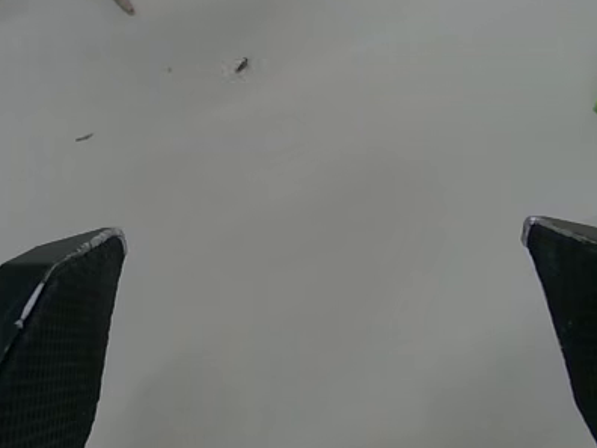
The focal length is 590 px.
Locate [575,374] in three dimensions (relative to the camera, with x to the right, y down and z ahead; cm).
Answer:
(4.1, 2.3, 9.1)

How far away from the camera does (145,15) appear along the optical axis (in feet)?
0.721

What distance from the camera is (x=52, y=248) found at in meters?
0.086

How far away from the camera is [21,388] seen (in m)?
0.063

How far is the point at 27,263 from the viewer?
0.242 ft

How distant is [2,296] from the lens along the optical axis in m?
0.068

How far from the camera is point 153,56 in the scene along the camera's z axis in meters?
0.209

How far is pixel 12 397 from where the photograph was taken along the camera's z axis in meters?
0.061

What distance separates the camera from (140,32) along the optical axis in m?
0.214

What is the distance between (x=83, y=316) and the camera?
0.266 feet
